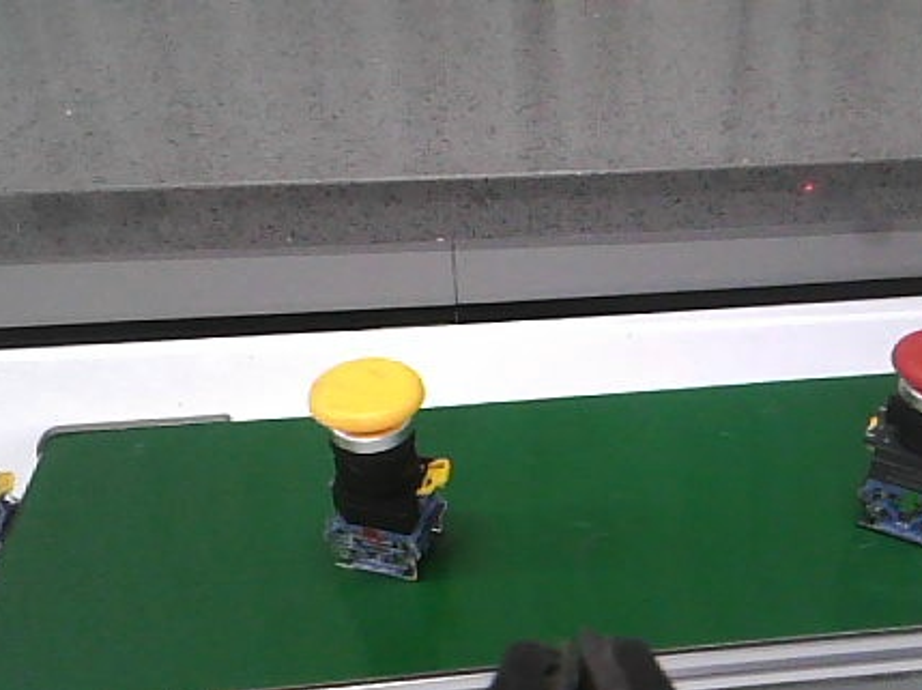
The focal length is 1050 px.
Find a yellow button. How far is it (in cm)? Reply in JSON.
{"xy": [366, 396], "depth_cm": 34.2}
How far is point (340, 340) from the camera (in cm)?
62.7
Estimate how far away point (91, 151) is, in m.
0.597
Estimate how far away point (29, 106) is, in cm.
64.9
